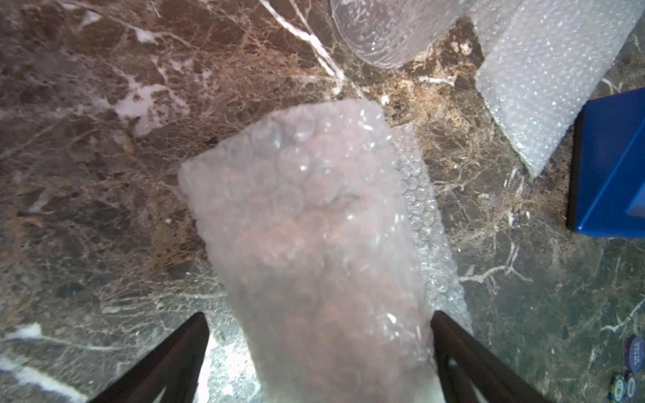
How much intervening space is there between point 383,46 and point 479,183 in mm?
150

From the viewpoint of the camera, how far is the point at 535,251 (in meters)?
0.251

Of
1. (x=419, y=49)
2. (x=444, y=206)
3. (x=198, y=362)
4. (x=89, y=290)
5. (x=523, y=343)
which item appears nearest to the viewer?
(x=198, y=362)

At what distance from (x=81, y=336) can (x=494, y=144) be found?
337mm

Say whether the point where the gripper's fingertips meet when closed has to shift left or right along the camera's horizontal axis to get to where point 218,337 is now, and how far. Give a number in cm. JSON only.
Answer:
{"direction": "left", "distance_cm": 5.9}

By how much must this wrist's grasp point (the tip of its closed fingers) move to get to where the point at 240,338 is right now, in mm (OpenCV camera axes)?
(-47, 32, 44)

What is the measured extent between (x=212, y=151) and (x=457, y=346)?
0.141 metres

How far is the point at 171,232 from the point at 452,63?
0.255 m

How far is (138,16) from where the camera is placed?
0.399 feet

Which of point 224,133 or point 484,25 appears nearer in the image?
point 224,133

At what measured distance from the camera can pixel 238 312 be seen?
0.135m

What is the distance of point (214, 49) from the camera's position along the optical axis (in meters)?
0.135

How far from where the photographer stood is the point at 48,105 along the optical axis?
0.109m

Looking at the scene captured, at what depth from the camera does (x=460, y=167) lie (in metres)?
0.209

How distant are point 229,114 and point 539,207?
0.331m

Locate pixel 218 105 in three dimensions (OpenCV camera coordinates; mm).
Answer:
(-59, -50, 135)

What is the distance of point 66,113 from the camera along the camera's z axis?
111mm

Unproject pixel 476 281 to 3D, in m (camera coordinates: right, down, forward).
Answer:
(0.153, 0.077, 0.216)

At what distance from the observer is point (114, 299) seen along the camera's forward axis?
0.385 feet

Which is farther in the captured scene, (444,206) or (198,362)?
(444,206)

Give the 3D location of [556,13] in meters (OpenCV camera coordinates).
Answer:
(0.256, -0.181, 0.240)

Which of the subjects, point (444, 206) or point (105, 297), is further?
point (444, 206)

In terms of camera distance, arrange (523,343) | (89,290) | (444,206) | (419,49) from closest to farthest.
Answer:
(89,290)
(419,49)
(444,206)
(523,343)

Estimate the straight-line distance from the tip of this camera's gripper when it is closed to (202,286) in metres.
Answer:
0.076

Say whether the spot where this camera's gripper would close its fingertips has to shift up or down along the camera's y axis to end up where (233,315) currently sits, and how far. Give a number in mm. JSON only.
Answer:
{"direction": "down", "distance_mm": 18}

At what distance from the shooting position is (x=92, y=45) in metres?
0.114

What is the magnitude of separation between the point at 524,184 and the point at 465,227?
100 millimetres
